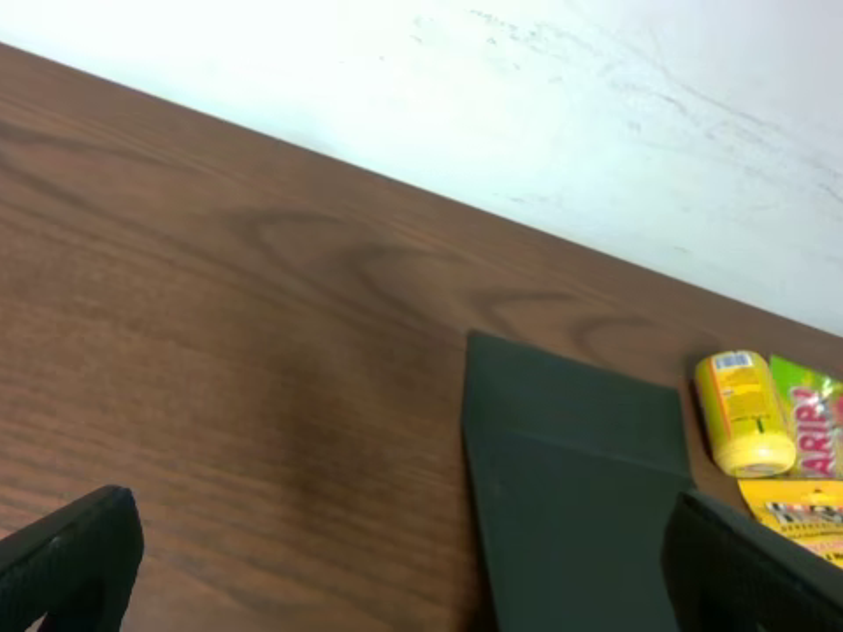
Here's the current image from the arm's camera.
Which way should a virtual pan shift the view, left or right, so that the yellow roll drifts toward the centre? right
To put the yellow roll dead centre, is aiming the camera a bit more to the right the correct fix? yes
